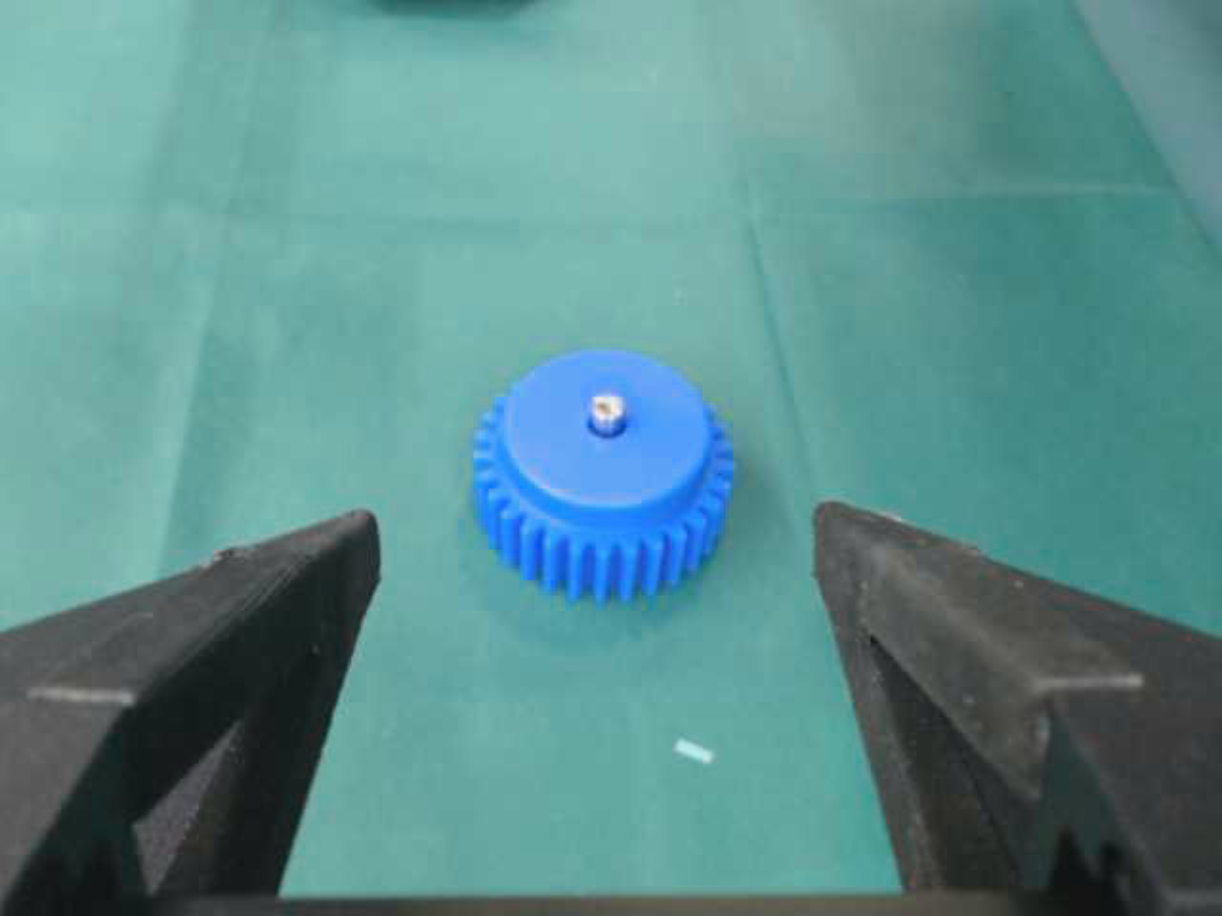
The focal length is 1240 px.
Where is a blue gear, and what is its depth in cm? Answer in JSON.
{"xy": [596, 514], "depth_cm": 40.1}
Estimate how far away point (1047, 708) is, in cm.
8.9
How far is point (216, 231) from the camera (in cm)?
53.9
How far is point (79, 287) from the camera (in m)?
0.510
